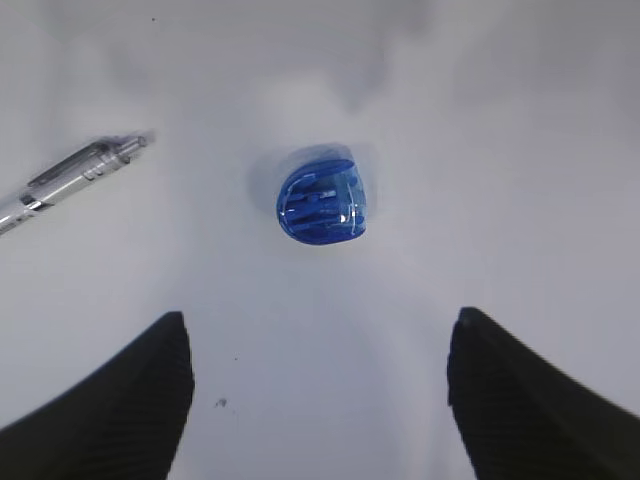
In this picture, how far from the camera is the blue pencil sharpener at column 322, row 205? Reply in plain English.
It's roughly 8.7 in from the lens.

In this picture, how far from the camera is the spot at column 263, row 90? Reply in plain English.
It's roughly 8.8 in from the lens.

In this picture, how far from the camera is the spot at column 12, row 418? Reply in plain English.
It's roughly 10.9 in from the lens.

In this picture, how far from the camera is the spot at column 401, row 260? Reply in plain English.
It's roughly 9.7 in from the lens.

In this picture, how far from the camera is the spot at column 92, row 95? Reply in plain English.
It's roughly 8.8 in from the lens.

